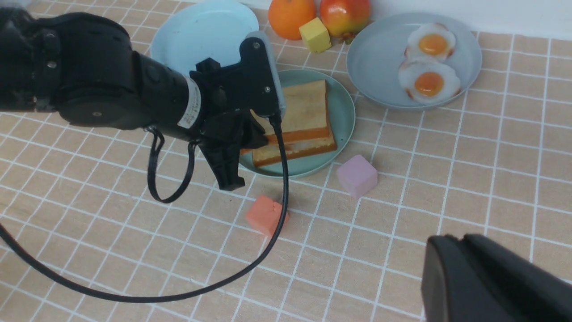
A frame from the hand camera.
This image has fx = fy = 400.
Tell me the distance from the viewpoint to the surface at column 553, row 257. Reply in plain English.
The distance between the lens and the surface at column 553, row 257 is 17.0 in.
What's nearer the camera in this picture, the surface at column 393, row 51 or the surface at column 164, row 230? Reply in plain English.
When the surface at column 393, row 51 and the surface at column 164, row 230 are compared by distance to the camera, the closer is the surface at column 164, row 230.
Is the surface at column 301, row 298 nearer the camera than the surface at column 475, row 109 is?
yes
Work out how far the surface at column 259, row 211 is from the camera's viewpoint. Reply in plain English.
The camera depth at the surface at column 259, row 211 is 18.9 in.
